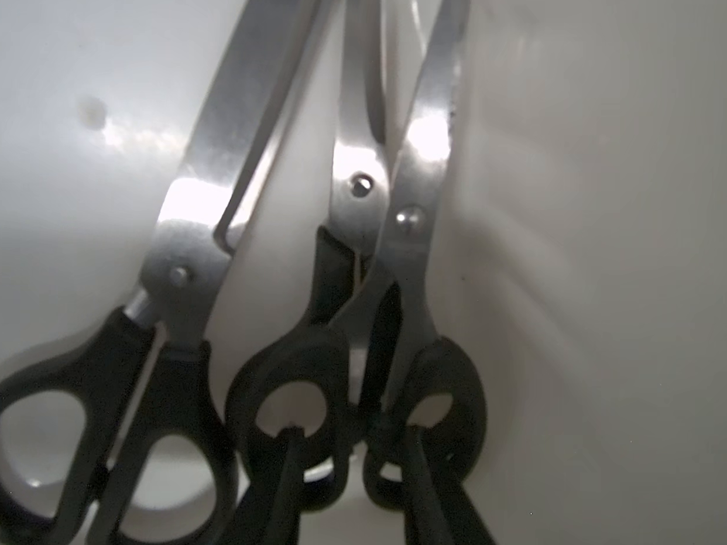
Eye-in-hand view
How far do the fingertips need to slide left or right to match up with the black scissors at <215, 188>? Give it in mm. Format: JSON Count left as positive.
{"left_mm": 30}
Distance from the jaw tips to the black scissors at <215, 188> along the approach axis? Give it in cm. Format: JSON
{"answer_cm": 1.7}
